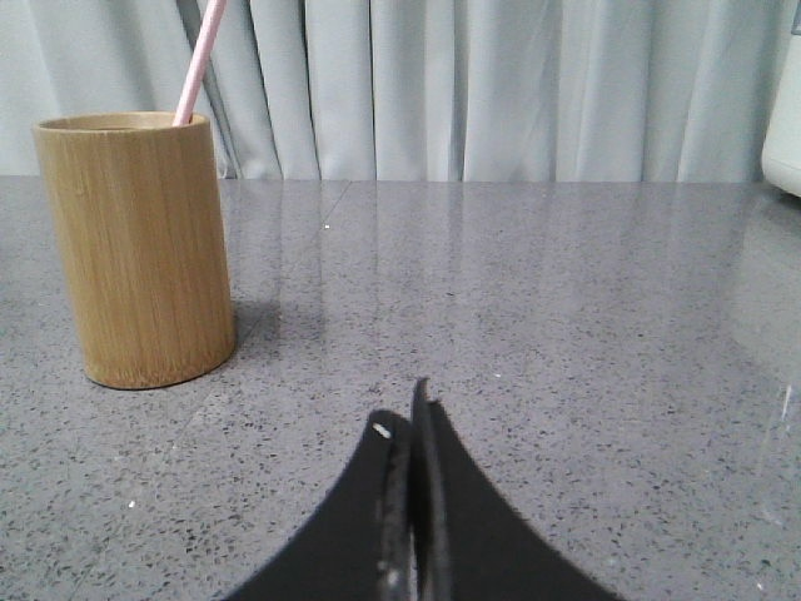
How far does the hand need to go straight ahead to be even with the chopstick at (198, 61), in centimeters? About 25.7cm.
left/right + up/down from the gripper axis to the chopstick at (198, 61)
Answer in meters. The sideways and vertical offset from the gripper's axis to the chopstick at (198, 61) is 0.112m to the left and 0.067m up.
